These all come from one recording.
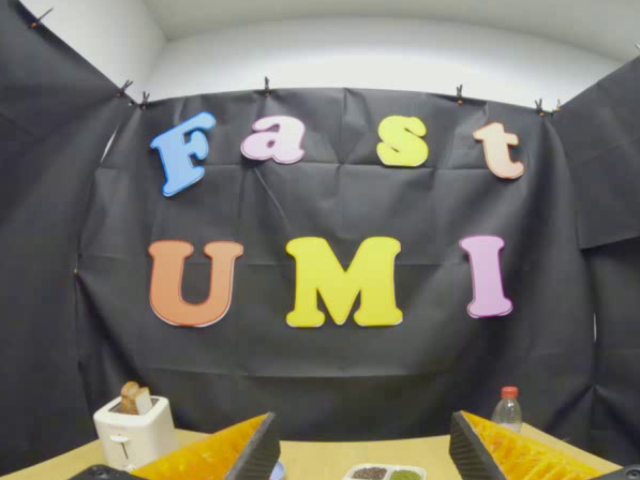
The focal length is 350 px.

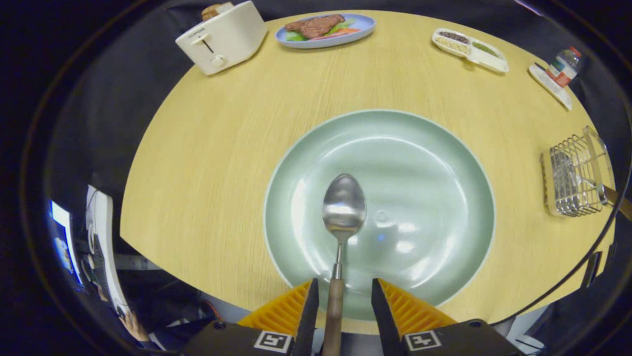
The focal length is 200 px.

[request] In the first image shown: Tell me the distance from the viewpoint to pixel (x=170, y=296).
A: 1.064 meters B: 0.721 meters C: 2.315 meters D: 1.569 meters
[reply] A
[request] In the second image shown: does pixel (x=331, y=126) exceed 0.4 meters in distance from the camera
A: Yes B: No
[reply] B
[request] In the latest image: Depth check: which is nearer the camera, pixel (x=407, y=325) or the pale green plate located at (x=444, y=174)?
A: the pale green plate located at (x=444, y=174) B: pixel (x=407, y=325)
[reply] B
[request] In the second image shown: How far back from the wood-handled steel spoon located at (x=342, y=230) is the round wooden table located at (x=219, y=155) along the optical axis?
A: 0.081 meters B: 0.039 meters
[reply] A
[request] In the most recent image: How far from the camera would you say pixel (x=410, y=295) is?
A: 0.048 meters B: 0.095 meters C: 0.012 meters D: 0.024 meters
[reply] B
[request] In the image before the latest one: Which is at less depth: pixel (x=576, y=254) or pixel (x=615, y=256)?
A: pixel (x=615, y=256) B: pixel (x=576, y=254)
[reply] A
